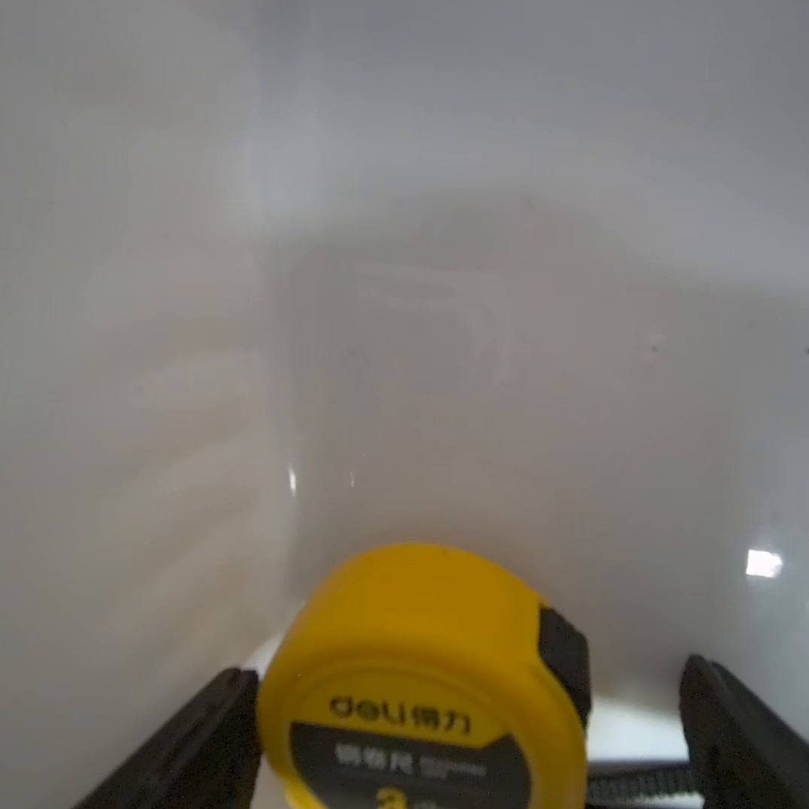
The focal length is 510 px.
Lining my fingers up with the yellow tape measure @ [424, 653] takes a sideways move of 0.7 cm to the left.
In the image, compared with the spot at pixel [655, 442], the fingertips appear lower.
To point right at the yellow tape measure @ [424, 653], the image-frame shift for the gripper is up.
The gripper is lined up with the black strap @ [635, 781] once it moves 3.3 cm to the right and 2.3 cm down.
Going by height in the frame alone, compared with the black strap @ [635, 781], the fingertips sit higher.
